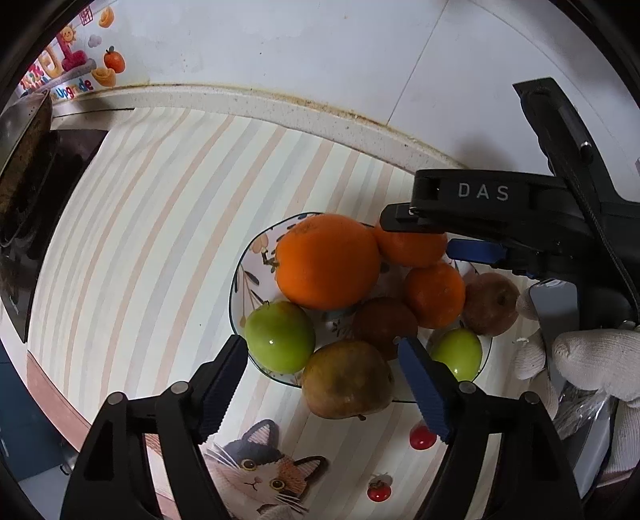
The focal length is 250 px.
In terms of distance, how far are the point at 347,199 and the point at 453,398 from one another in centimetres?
23.8

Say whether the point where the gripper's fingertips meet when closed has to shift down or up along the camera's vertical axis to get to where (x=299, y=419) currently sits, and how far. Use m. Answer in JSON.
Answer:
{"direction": "down", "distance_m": 0.110}

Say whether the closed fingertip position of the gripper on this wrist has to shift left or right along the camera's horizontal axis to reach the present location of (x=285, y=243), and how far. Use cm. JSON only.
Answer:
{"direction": "left", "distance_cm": 2.5}

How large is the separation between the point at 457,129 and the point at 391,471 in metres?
0.39

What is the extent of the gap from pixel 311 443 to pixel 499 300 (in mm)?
226

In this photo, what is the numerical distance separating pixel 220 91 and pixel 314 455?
0.45m

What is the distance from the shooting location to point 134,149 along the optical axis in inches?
9.82

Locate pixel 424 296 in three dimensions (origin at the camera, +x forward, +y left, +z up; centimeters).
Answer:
(19.7, -8.8, -2.2)

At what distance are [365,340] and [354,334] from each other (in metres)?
0.01

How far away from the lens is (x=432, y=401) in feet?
0.23

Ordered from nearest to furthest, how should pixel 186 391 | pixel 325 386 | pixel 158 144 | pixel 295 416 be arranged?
pixel 186 391
pixel 325 386
pixel 295 416
pixel 158 144

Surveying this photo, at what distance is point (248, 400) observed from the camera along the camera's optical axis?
208mm

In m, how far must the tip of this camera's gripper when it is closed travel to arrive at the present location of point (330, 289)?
0.04

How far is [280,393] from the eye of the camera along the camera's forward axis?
0.21 metres

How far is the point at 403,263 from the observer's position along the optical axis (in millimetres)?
192

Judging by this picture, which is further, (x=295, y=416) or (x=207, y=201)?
(x=207, y=201)

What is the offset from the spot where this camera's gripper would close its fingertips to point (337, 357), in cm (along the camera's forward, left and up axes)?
(2.3, -1.0, -2.1)

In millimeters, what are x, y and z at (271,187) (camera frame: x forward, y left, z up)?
(259, 56, 94)

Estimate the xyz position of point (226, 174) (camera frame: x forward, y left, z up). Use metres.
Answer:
(0.257, 0.111, 0.113)

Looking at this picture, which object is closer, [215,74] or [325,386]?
[325,386]

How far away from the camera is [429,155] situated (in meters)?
0.25

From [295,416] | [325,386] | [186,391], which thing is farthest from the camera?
[295,416]

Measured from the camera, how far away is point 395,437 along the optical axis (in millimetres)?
214

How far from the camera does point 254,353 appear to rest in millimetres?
171

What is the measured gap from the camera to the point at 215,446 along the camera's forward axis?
19.0 centimetres

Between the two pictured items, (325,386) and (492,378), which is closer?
(325,386)

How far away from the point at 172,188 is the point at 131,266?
10.5cm
